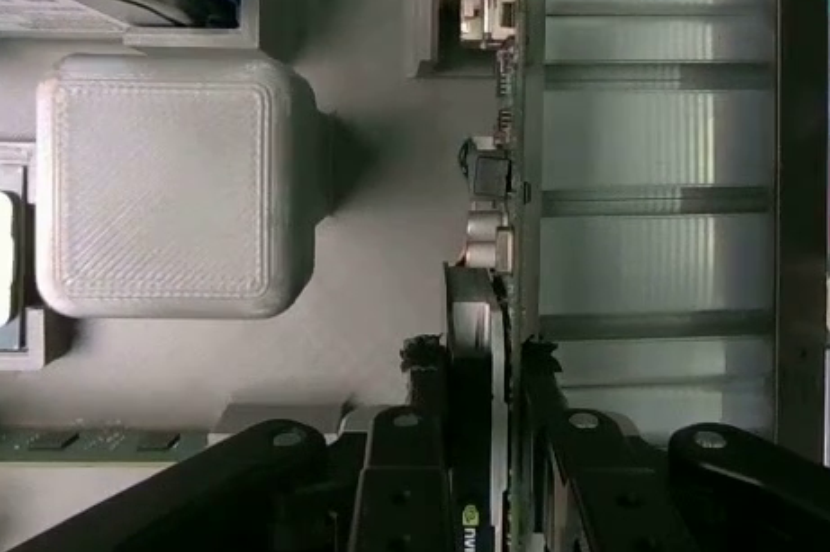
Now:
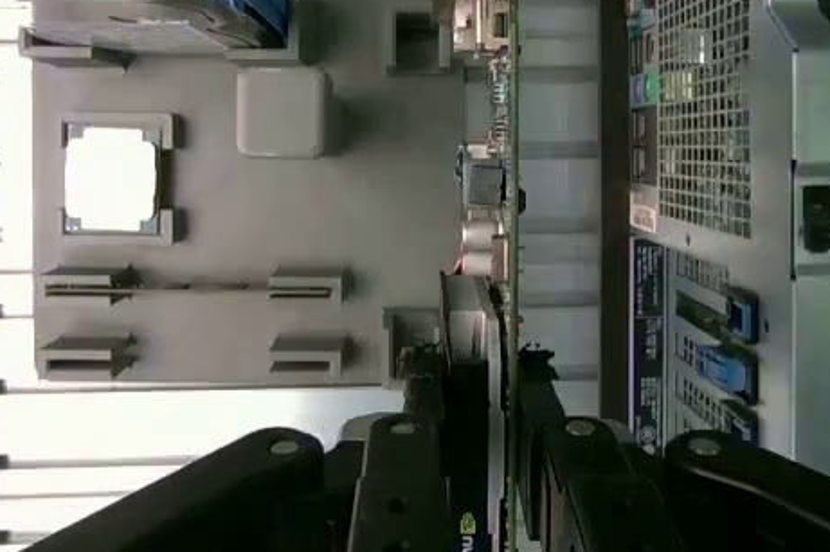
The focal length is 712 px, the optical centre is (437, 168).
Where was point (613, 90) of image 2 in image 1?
[805, 105]
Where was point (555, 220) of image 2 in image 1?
[691, 316]
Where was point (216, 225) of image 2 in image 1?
[121, 333]
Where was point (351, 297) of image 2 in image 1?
hidden
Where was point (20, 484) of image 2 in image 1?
out of view
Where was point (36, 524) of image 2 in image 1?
out of view
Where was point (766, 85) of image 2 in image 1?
out of view
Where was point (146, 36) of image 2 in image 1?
out of view
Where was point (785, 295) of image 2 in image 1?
out of view
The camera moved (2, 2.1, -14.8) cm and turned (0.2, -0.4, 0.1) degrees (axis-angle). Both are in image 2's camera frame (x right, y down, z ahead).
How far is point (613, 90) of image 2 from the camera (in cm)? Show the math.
Match in image 1: (805, 105)
Lens distortion: small
With the camera's turn undone = (805, 105) rotated by (-0.2, 0.4, -0.1) degrees = (811, 107)
Disparity in x = 811 − 613 = 198 px
Pixels from centre = 811 − 437 = 374 px
Depth = (focal length × move right − pixels from centre × move ahead) ÷ disparity = (712 × 2 − 374 × (-14.8)) ÷ 198 = (1424 − (-5535.2)) ÷ 198 = 6959.2 ÷ 198 = 35.1 cm
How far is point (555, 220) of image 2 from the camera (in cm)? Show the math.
Match in image 1: (691, 316)
Lens distortion: small
With the camera's turn undone = (691, 316) rotated by (-0.2, 0.4, -0.1) degrees = (697, 319)
Disparity in x = 697 − 555 = 142 px
Pixels from centre = 697 − 437 = 260 px
Depth = (focal length × move right − pixels from centre × move ahead) ÷ disparity = (712 × 2 − 260 × (-14.8)) ÷ 142 = (1424 − (-3848)) ÷ 142 = 5272 ÷ 142 = 37.1 cm
